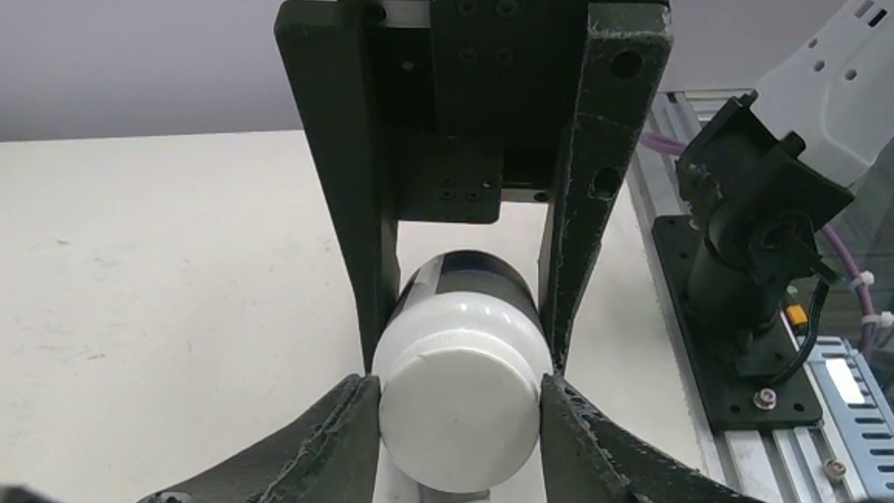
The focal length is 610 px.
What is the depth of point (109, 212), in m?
0.541
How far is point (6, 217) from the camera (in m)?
0.545
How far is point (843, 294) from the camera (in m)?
0.452
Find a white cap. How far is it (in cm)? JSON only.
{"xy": [463, 361], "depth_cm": 14.1}
